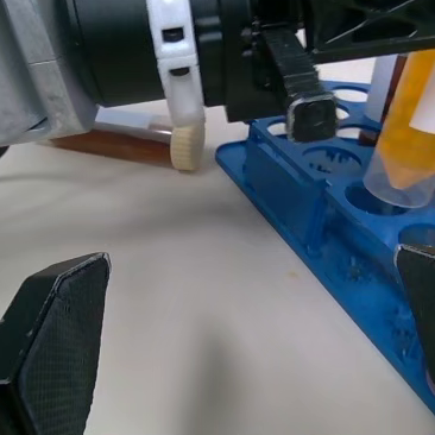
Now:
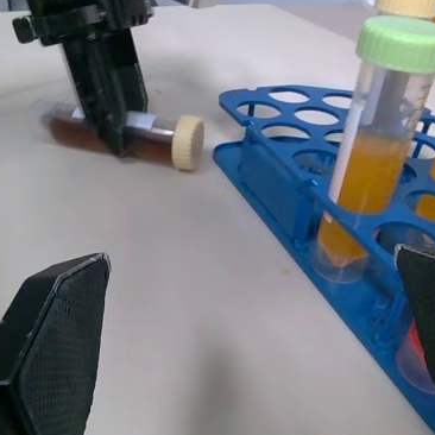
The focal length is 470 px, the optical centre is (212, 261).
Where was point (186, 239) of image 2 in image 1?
[187, 246]
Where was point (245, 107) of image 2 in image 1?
hidden
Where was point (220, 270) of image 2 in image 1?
[225, 279]
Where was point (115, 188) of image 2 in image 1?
[112, 192]
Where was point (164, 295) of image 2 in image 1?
[164, 309]
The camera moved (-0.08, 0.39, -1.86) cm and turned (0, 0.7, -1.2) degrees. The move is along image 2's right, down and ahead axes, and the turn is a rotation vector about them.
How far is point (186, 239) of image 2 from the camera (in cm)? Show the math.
Same point in image 1: (187, 246)
Lens distortion: small
Corrected for the turn = (187, 246) rotated by (0, -0.7, 1.2) degrees = (182, 245)
Disparity in y = 245 - 239 = 6 px, too small to triangulate
Estimated depth: about 24.6 cm
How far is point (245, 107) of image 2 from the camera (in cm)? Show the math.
Same point in image 1: hidden, so can't triangulate
Estimated depth: about 32.9 cm
